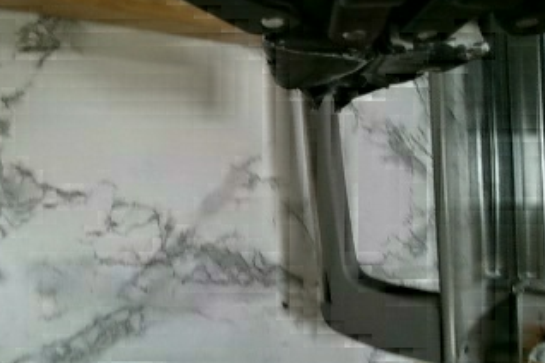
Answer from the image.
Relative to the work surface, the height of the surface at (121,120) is 0 inches.
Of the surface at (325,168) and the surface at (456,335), the surface at (325,168) is lower.
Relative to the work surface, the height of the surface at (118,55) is 0 inches.
